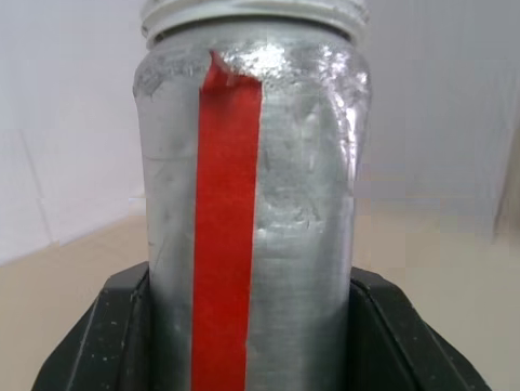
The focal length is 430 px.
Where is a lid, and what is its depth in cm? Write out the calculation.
Position in the image: (170, 9)
Edge pixels: (142, 16), (367, 15)
Size in pixels = sqrt((367 - 142)^2 + (16 - 15)^2) = 225 px
True size ≈ 3.8 cm
Depth = focal length * true size / size in pixels = 430 * 3.8 / 225 = 7.3 cm
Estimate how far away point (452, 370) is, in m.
0.06
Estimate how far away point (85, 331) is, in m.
0.07
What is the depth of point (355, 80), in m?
0.07
